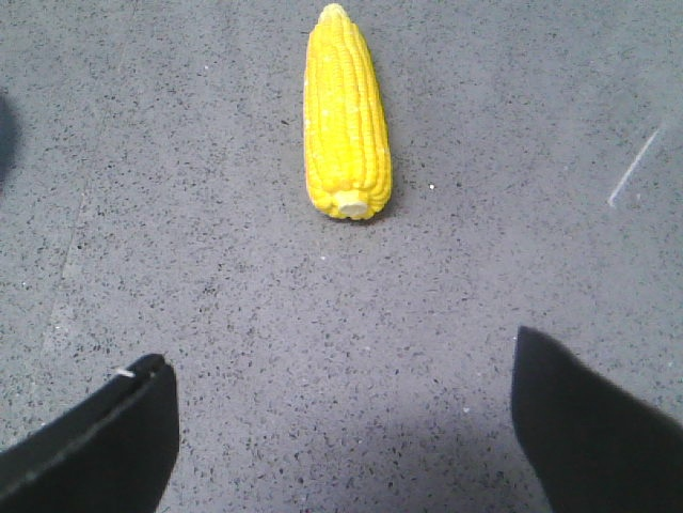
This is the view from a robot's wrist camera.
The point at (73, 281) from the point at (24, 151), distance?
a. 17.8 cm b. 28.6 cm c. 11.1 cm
c
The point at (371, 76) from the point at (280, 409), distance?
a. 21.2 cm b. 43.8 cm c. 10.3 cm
a
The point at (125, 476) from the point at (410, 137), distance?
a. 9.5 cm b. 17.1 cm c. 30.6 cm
c
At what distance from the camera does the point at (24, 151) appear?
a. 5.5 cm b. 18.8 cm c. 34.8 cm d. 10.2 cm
c
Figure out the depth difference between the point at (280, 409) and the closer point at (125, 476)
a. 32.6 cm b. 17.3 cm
b
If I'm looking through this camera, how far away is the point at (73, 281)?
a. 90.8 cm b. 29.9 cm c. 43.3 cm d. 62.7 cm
b
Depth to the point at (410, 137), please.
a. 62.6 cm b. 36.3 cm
b
